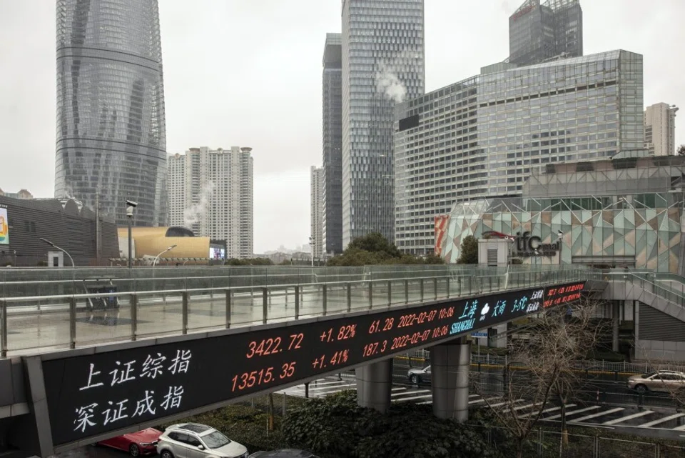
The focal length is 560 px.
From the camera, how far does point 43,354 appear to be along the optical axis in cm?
745

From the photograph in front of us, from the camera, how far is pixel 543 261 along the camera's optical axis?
234 ft

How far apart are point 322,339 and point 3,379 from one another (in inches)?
278

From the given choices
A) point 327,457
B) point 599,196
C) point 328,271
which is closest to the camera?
point 327,457

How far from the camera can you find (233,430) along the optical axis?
22.8 meters

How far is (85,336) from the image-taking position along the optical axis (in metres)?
8.27

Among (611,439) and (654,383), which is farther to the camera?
(654,383)

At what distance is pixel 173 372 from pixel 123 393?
100cm

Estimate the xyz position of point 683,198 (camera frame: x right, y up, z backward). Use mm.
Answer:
(40085, 3610, -65562)

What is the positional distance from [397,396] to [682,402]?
1344 centimetres

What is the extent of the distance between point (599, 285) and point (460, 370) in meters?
25.1

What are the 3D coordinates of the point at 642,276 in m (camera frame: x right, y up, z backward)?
(21.79, -3.47, -40.47)

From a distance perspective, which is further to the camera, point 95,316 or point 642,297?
point 642,297

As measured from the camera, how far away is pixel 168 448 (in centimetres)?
1883

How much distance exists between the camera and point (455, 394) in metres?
21.2

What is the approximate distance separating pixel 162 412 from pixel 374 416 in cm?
1355

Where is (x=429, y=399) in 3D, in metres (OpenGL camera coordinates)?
(4.59, -8.95, -29.25)

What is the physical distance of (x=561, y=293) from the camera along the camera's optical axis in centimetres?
3391

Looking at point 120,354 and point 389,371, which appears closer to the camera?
point 120,354

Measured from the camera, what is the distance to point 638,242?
65.6m

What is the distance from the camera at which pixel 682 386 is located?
23297mm

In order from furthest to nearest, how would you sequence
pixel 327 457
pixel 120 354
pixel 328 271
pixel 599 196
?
pixel 599 196, pixel 328 271, pixel 327 457, pixel 120 354

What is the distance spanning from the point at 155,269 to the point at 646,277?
3455cm
